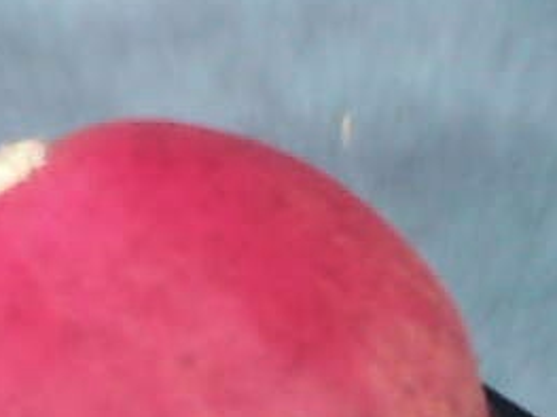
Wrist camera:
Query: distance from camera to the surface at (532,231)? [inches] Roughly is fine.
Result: 6 inches.
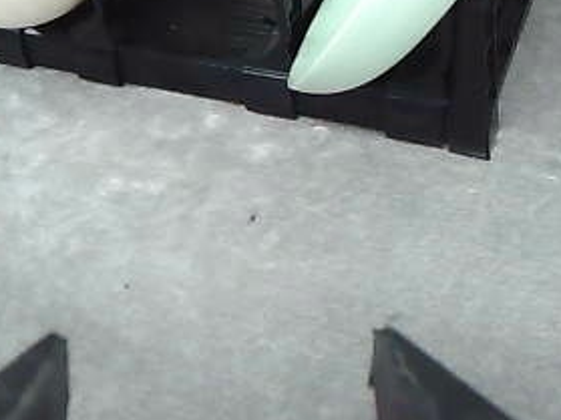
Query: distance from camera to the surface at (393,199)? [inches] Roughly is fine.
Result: 14 inches.
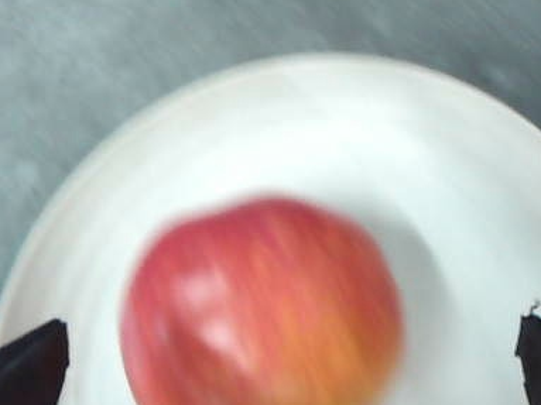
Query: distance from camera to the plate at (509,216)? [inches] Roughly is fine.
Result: 8 inches.
